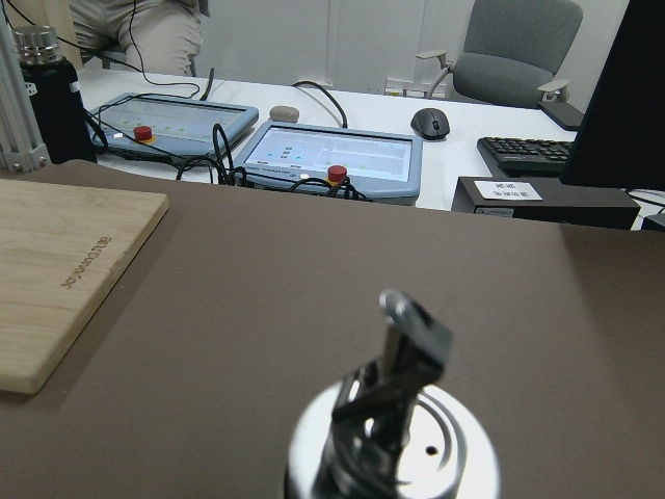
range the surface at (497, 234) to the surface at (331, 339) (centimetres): 23
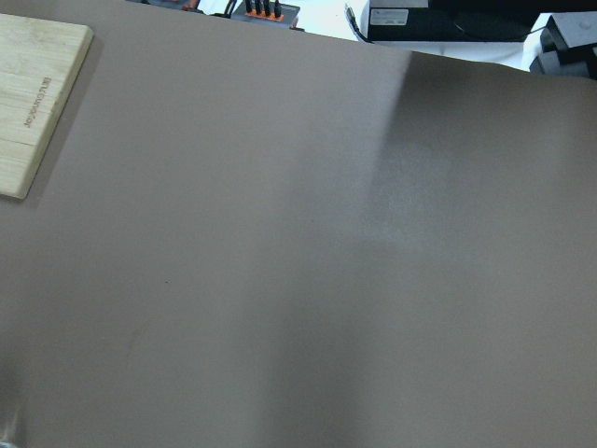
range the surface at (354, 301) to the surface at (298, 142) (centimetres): 19
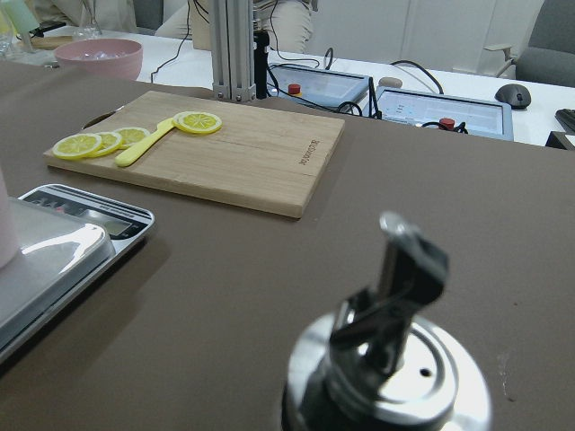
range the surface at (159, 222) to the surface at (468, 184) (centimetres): 36
